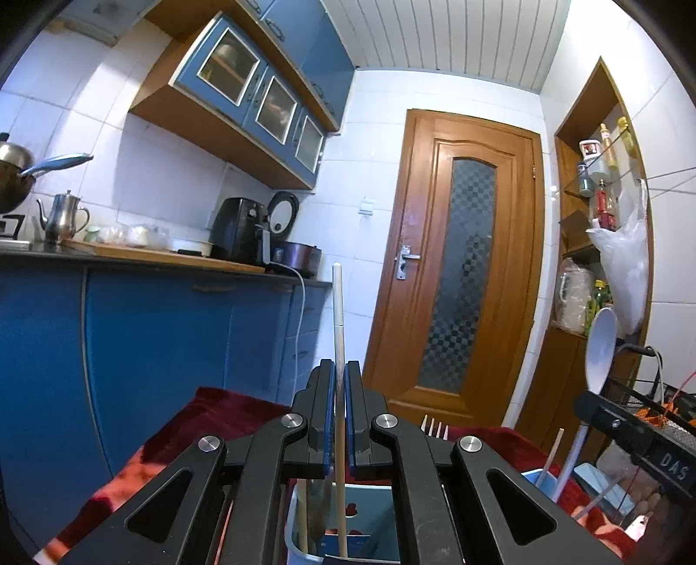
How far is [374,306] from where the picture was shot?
1.435 meters

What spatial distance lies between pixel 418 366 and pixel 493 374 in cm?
42.7

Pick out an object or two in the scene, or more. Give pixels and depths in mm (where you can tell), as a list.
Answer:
- brown wooden door [461,260]: 1282 mm
- metal fork [438,432]
- thin pale wooden chopstick [337,312]
- pale plastic utensil holder [290,539]

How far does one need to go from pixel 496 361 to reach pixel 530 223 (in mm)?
771

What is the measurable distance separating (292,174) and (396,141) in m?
0.649

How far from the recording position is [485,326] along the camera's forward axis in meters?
1.247

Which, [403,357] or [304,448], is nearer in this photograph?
[304,448]

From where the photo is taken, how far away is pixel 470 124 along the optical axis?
48.26 inches

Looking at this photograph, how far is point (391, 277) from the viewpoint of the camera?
138.4 centimetres

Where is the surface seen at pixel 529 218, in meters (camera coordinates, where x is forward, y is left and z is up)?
(1.156, -1.015, 0.430)

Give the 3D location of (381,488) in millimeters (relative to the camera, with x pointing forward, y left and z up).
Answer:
(134, -24, -117)

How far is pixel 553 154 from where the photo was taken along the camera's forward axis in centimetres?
104.4

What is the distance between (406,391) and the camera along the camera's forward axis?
4.453 ft

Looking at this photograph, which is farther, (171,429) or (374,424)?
(171,429)

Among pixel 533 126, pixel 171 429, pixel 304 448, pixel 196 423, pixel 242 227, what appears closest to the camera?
pixel 304 448

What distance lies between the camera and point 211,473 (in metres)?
0.053

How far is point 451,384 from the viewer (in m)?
1.301

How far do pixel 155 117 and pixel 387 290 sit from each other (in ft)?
4.467
